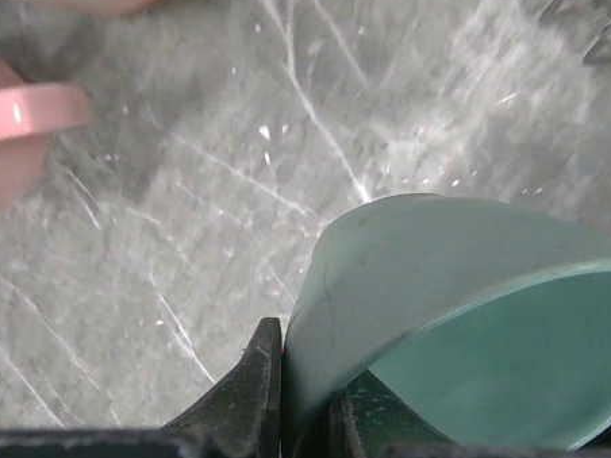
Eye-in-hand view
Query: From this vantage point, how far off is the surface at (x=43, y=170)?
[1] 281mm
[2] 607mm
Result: [1]
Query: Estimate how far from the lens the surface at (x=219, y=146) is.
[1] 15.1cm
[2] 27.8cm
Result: [2]
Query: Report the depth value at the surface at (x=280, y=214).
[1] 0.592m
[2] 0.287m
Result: [2]
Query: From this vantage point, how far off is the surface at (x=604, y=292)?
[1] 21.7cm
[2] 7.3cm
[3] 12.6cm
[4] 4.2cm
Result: [3]
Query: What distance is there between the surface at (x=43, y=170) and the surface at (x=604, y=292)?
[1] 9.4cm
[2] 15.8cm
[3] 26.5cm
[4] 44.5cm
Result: [3]
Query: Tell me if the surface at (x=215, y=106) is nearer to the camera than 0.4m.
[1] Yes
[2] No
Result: [1]
